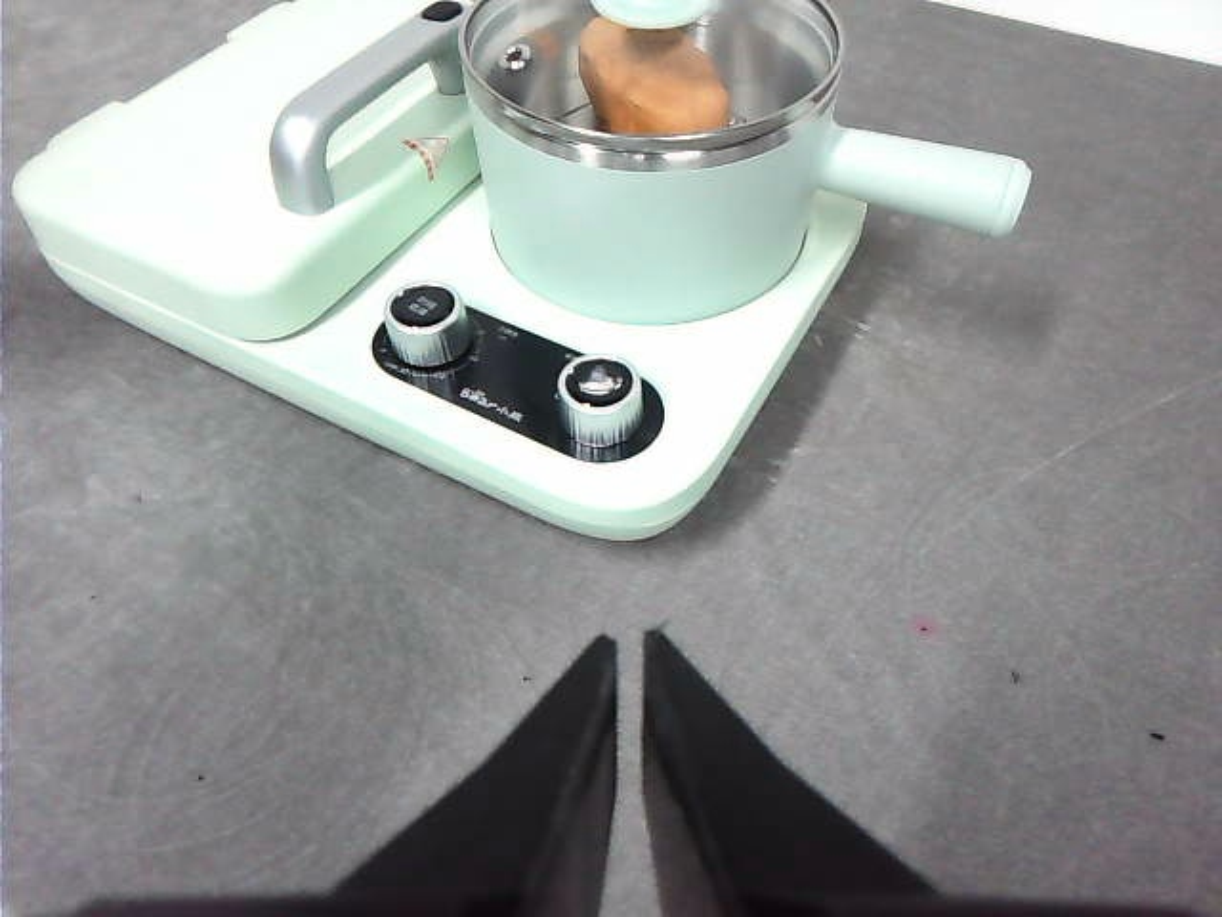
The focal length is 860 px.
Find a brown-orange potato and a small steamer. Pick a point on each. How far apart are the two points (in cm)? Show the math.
Brown-orange potato: pixel (653, 86), depth ≈ 35.6 cm
Small steamer: pixel (659, 218), depth ≈ 33.7 cm
Offset across the image ≈ 5.9 cm
Depth offset = 35.6 − 33.7 = 1.9 cm
Distance = √(offset across the image² + depth offset²) = √(5.9² + 1.9²) = 6.2 cm
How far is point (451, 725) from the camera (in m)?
0.327
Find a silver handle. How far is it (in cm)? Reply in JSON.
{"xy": [340, 119], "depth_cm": 36.3}
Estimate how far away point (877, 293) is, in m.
0.473
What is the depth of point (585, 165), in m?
0.324
